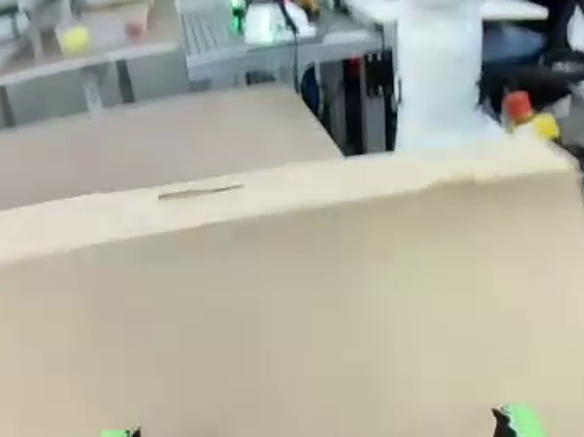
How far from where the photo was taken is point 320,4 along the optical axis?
2.280m

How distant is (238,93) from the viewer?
87.5 cm

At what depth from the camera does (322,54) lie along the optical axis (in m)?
1.787

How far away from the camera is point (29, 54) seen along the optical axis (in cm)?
166.9

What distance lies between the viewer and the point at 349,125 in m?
2.073

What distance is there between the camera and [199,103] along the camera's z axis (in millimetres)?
847

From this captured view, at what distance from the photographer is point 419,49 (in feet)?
2.447

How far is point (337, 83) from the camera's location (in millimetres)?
2094

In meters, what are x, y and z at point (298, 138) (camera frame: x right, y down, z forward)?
(0.008, -0.093, 0.706)

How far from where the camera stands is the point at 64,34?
5.361ft

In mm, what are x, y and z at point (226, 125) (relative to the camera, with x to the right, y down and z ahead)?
(-82, -119, 764)

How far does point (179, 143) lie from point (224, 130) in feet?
0.201

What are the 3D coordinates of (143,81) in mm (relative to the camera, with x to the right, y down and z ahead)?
(-636, -601, 2556)
